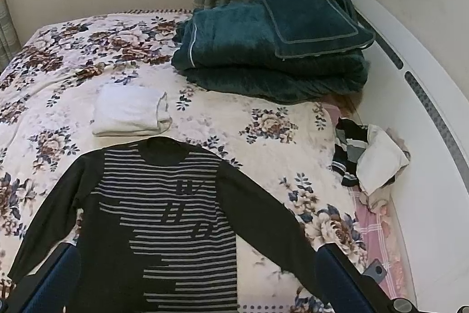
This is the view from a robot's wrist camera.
Wider than 0.41 metres? I mean the white folded cloth at (129, 110). Reply YES or NO. NO
In terms of depth, which comes first from the camera: the dark long-sleeved sweater at (154, 233) or the teal folded blanket at (272, 47)? Tell me briefly. It looks like the dark long-sleeved sweater is nearer.
Say the depth of the white folded cloth at (129, 110). Tell me briefly. It's about 0.969 metres away.
